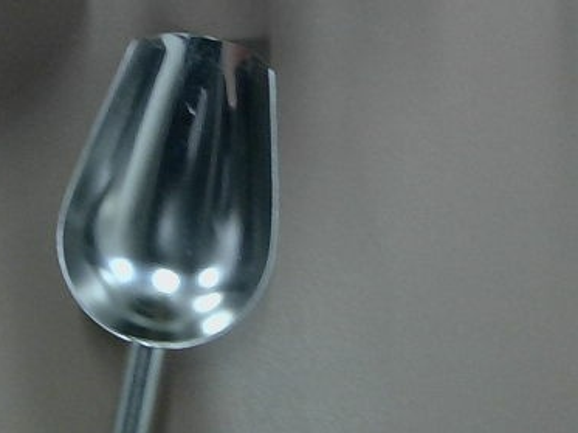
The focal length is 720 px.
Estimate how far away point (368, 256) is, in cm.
36.0
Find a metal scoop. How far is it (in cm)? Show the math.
Pixel: (168, 214)
Opposite edges: (65, 277), (267, 277)
Apparent span = 267 - 65 = 202 px
Physical span ≈ 9.2 cm
Depth = focal length * physical span / apparent span = 720 * 9.2 / 202 = 32.8 cm
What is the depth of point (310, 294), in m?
0.361
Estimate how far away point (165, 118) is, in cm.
33.3
